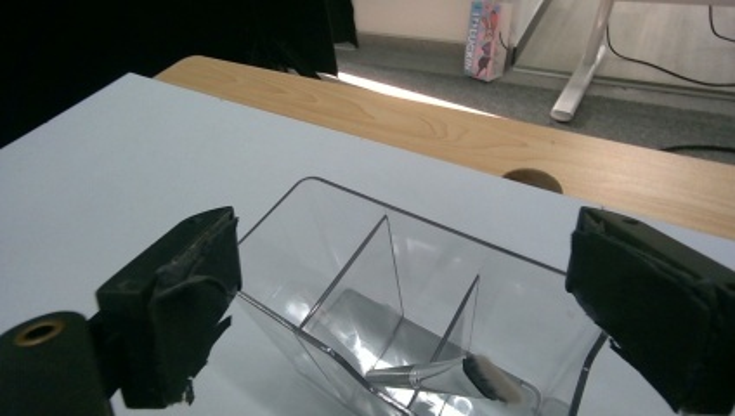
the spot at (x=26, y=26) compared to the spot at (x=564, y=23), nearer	The spot at (x=26, y=26).
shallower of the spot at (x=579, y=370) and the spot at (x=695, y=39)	The spot at (x=579, y=370).
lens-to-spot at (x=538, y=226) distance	10 inches.
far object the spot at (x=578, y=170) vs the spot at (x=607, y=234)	The spot at (x=578, y=170).
